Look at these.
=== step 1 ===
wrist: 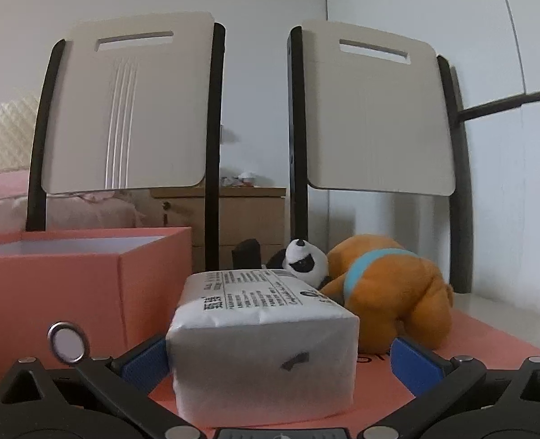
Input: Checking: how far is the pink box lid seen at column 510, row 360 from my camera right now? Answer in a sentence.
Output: Seen from the camera, the pink box lid seen at column 510, row 360 lies at a depth of 7.4 inches.
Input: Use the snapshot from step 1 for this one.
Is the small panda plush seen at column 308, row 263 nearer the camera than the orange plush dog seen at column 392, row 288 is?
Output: No
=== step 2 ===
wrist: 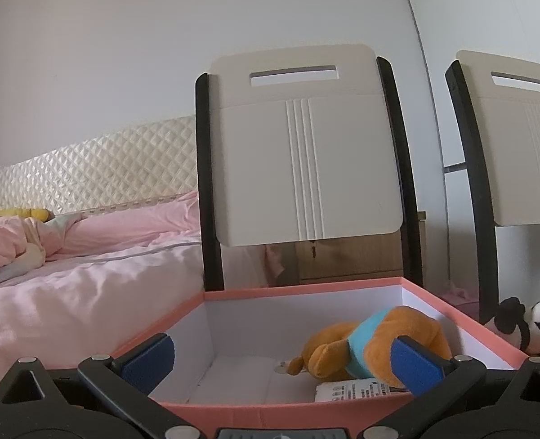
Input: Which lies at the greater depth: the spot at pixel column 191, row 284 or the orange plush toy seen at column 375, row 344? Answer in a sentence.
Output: Of the pair the spot at pixel column 191, row 284 and the orange plush toy seen at column 375, row 344, the one farther out is the spot at pixel column 191, row 284.
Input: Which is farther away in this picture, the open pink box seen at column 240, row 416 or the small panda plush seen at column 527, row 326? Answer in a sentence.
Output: Of the two, the open pink box seen at column 240, row 416 and the small panda plush seen at column 527, row 326, the farther is the small panda plush.
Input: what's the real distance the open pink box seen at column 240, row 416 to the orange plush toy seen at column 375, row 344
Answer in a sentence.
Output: The distance separating the open pink box seen at column 240, row 416 and the orange plush toy seen at column 375, row 344 is roughly 5.6 inches.
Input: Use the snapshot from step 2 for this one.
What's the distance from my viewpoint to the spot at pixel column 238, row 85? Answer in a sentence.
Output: The z-distance from the camera to the spot at pixel column 238, row 85 is 21.4 inches.
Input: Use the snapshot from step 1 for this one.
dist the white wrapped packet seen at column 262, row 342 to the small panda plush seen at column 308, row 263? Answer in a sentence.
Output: Taking depth into account, the white wrapped packet seen at column 262, row 342 and the small panda plush seen at column 308, row 263 are 7.6 inches apart.
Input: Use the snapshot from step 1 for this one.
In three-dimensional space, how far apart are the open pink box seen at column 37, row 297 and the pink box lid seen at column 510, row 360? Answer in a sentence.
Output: The distance from the open pink box seen at column 37, row 297 to the pink box lid seen at column 510, row 360 is 12.4 inches.
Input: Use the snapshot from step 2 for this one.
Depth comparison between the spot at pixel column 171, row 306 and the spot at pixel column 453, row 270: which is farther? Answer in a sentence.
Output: In terms of distance to the camera, between the spot at pixel column 171, row 306 and the spot at pixel column 453, row 270 the larger belongs to the spot at pixel column 453, row 270.
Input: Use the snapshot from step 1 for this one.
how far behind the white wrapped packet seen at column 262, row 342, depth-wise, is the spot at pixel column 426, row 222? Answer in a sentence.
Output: Taking the white wrapped packet seen at column 262, row 342 as the reference, the spot at pixel column 426, row 222 is farther away by 23.6 inches.
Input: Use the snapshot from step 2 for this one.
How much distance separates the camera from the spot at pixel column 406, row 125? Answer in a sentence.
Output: The depth at the spot at pixel column 406, row 125 is 53.2 inches.
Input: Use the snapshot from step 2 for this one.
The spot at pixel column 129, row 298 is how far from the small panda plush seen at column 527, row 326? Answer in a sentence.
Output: A string stretched from the small panda plush seen at column 527, row 326 to the spot at pixel column 129, row 298 would measure 17.2 inches.
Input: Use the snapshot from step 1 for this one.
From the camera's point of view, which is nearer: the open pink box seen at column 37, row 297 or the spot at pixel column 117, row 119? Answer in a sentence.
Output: Between the spot at pixel column 117, row 119 and the open pink box seen at column 37, row 297, the nearer to the camera turns out to be the open pink box seen at column 37, row 297.
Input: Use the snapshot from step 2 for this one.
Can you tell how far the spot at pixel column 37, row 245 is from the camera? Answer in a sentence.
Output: Along the camera's viewing axis, the spot at pixel column 37, row 245 is 31.1 inches out.
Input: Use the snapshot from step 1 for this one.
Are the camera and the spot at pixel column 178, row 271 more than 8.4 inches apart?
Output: Yes
